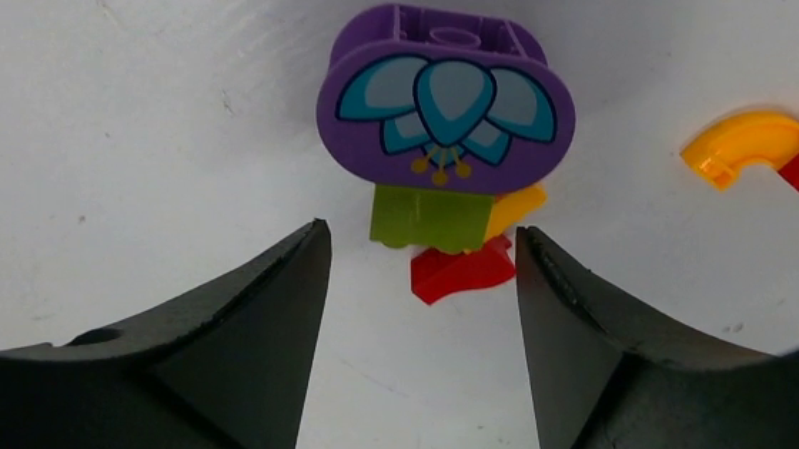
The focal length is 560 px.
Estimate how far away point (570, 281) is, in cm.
10.2
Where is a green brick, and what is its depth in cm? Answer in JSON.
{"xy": [447, 221], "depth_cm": 15.4}
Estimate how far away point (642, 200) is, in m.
0.19
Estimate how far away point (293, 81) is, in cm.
16.0
